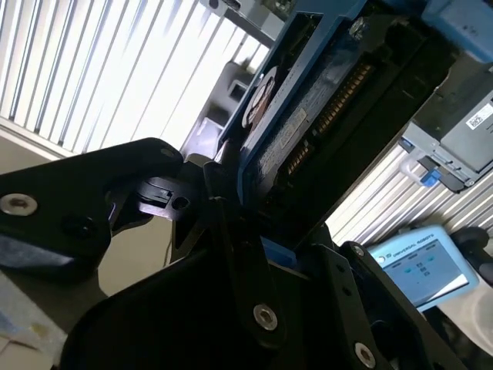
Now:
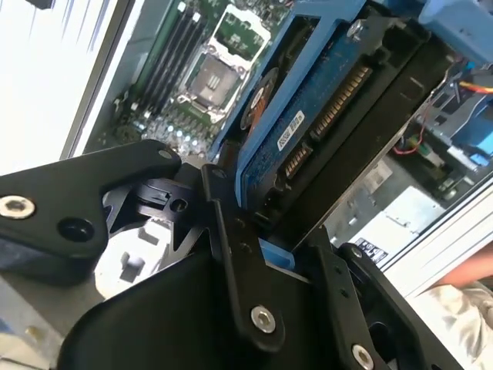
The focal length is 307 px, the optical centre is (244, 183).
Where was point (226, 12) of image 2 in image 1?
out of view
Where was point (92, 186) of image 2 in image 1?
on the gripper
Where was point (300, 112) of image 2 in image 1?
moved
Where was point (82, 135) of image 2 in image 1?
out of view
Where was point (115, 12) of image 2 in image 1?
out of view
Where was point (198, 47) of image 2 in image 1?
out of view
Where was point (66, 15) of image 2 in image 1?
out of view
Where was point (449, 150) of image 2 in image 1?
out of view
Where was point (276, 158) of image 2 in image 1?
moved
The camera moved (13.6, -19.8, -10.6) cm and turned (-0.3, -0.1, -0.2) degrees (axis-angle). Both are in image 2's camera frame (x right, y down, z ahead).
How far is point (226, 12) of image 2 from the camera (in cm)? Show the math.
Match in image 1: out of view, so can't triangulate
Depth by eye ≈ 39.3 cm
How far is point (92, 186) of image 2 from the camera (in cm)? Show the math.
Match in image 1: it moves with the camera, so can't triangulate
Depth by eye ≈ 7.9 cm
